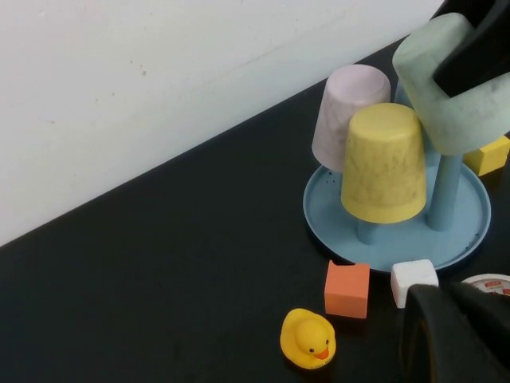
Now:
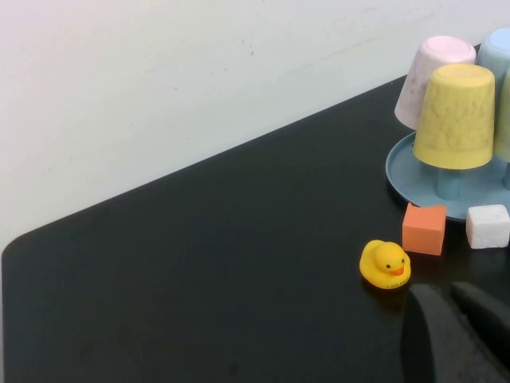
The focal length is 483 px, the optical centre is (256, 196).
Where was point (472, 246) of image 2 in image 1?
[399, 306]
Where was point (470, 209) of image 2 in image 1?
[395, 266]
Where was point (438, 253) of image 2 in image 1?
[363, 316]
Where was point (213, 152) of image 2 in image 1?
[109, 188]
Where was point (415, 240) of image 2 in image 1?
[338, 305]
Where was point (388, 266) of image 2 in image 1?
[311, 350]
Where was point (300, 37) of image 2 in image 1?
[200, 53]
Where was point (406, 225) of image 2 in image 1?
[328, 292]
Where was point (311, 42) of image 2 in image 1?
[215, 57]
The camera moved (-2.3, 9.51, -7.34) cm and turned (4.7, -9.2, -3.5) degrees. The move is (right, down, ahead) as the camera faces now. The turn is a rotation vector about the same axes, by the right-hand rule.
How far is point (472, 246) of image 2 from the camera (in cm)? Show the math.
In image 1: (399, 306)
Lens distortion: small
Without the rotation = (399, 306) rotated by (-4.7, 9.2, 3.5) degrees = (484, 369)
Shift in y = 369 - 246 = 123 px
Pixels from centre = 369 - 196 = 173 px
Depth = (focal length * move down - pixels from centre * move ahead) / shift = (483 * 9.51 - 173 * (-7.34)) / 123 = (4593.33 - (-1269.82)) / 123 = 5863.15 / 123 = 47.7 cm
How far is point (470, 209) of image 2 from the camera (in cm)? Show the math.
In image 1: (395, 266)
Lens distortion: small
Without the rotation = (395, 266) rotated by (-4.7, 9.2, 3.5) degrees = (481, 324)
Shift in y = 324 - 209 = 115 px
Pixels from centre = 324 - 196 = 128 px
Depth = (focal length * move down - pixels from centre * move ahead) / shift = (483 * 9.51 - 128 * (-7.34)) / 115 = (4593.33 - (-939.52)) / 115 = 5532.85 / 115 = 48.1 cm
